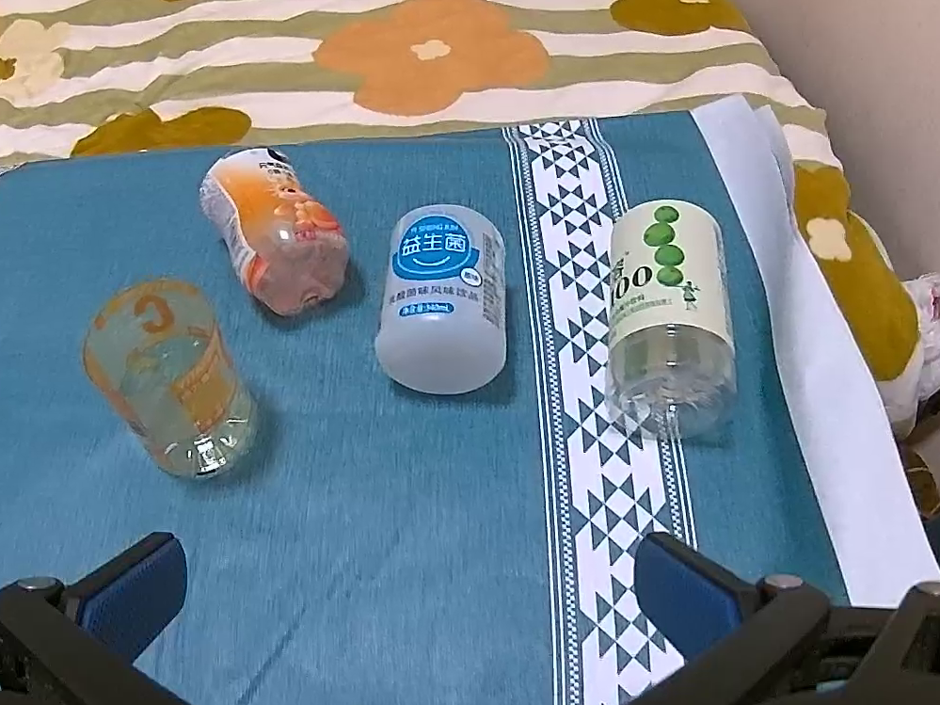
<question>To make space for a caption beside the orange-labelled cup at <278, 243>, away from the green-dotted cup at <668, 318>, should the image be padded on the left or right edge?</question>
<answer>left</answer>
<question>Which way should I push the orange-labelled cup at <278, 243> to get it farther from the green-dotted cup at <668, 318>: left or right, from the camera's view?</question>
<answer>left</answer>
